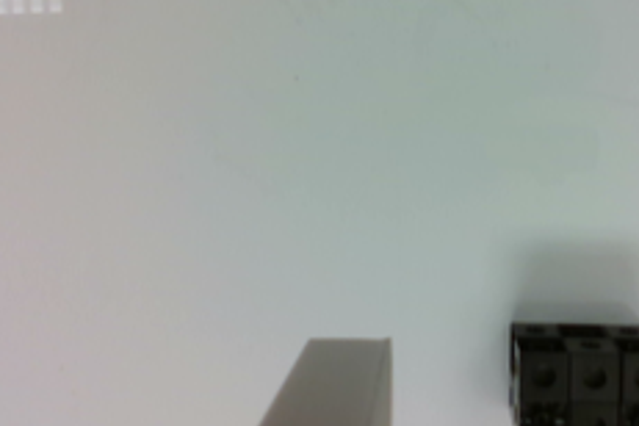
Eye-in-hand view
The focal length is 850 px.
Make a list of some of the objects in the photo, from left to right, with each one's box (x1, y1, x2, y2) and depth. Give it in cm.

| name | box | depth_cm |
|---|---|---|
| black cube block | [509, 324, 562, 373] | 34.2 |
| black cube block | [515, 337, 570, 404] | 32.3 |
| black cube block | [559, 324, 606, 340] | 34.6 |
| black cube block | [564, 337, 620, 404] | 32.1 |

